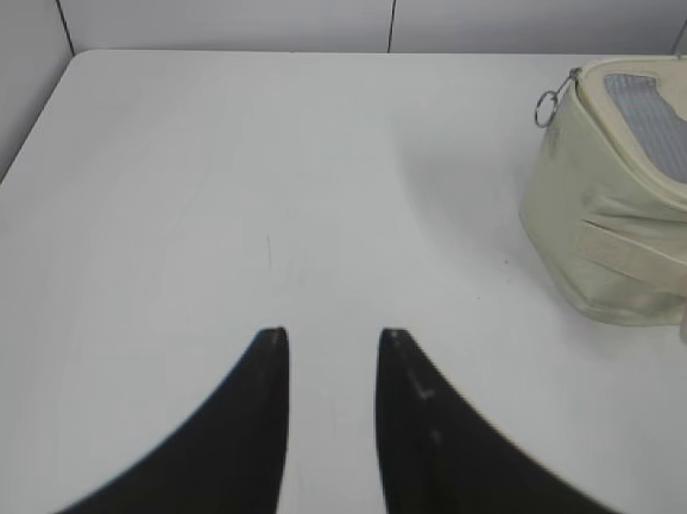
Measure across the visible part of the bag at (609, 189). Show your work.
Actual size ~ 19.2 cm
Opposite edges: (609, 59), (609, 323)
Apparent size = 323 - 59 = 264 px
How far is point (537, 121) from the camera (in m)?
0.62
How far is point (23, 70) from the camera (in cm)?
61.4
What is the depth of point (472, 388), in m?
0.39
